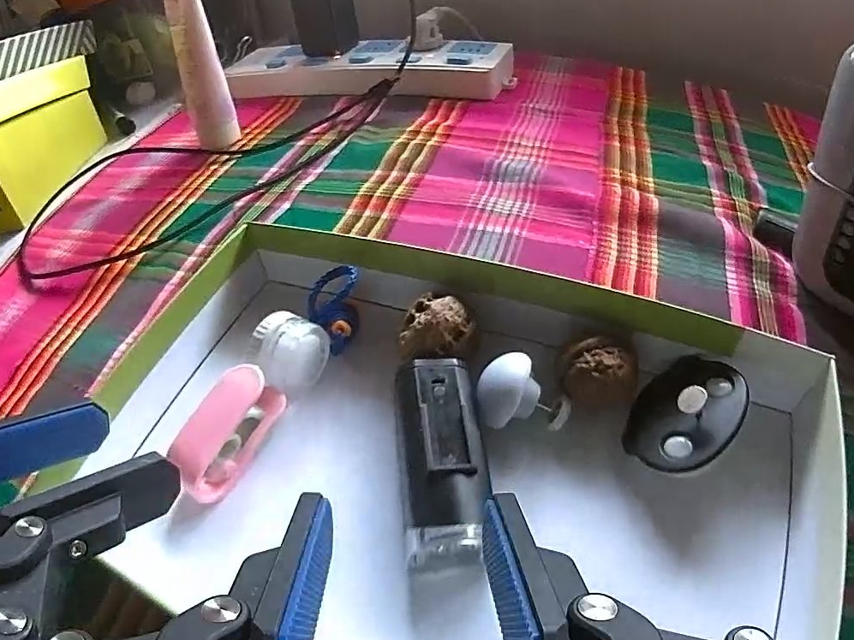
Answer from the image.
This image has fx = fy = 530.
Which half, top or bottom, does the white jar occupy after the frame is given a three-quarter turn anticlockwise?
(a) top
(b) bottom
a

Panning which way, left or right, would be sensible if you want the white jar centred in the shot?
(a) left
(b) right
a

